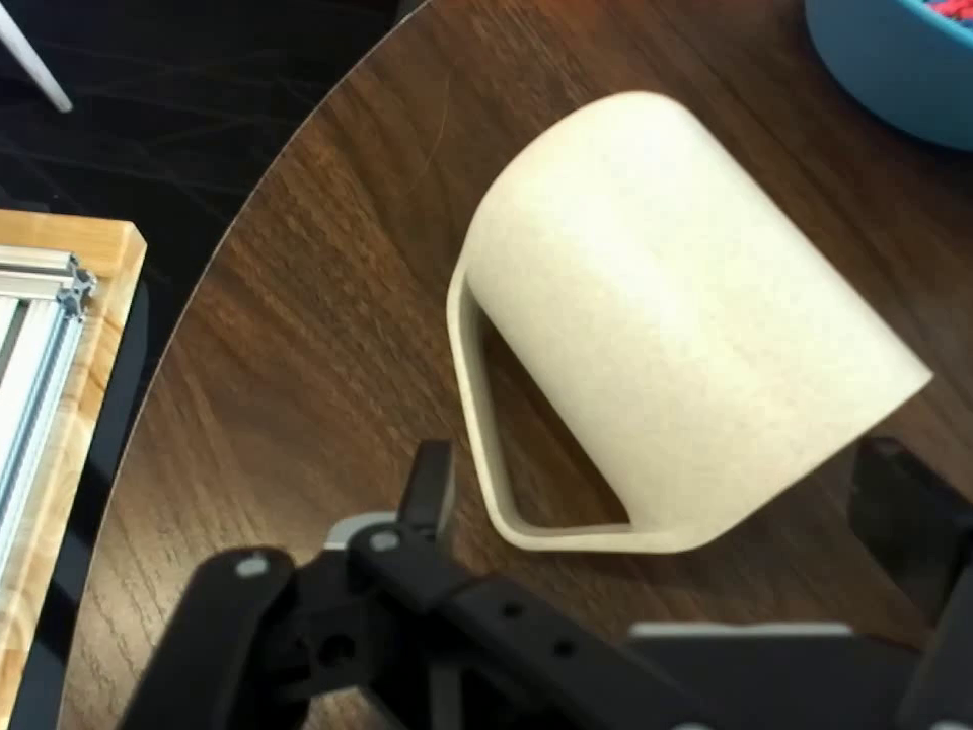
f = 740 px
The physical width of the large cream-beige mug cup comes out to one hundred six millimetres.
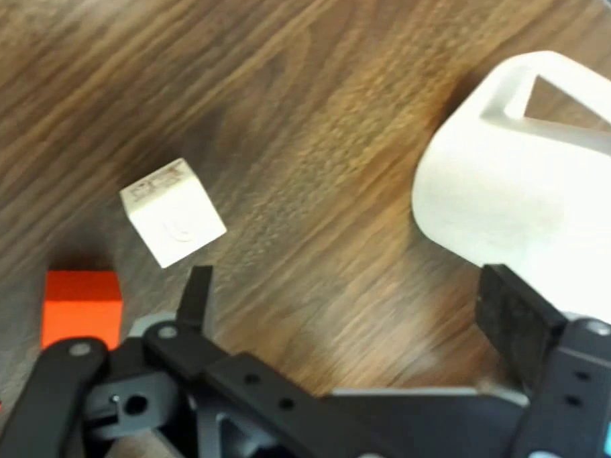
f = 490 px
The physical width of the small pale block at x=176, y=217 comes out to thirty-one millimetres.
